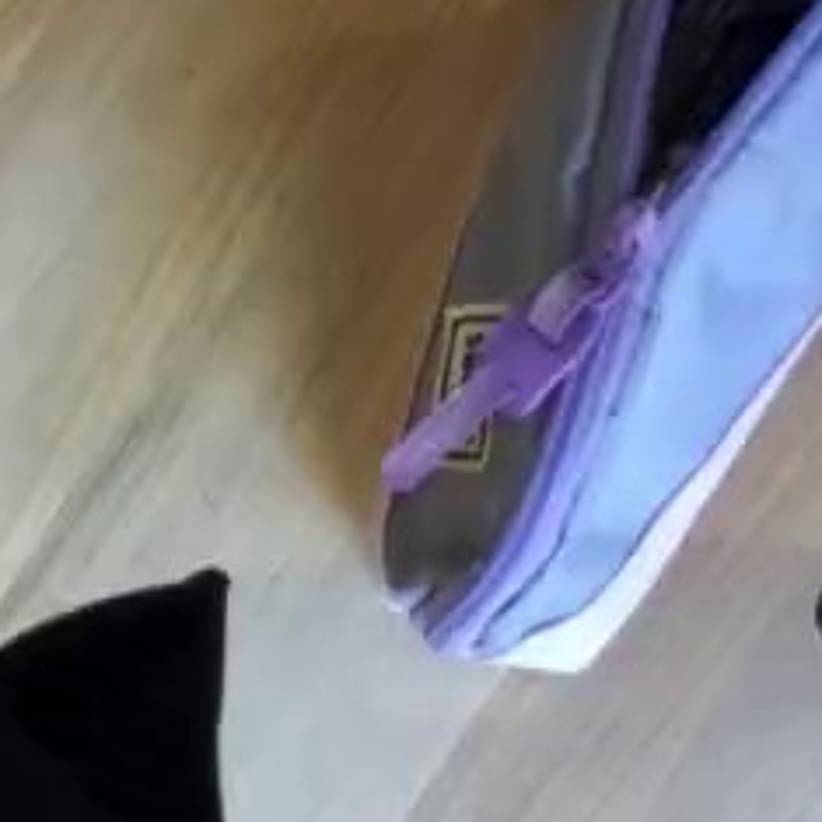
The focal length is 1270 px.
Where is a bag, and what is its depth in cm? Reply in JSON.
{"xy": [704, 155], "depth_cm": 25.3}
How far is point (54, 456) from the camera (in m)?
0.390
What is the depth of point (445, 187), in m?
0.364
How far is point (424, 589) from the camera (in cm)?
31.2
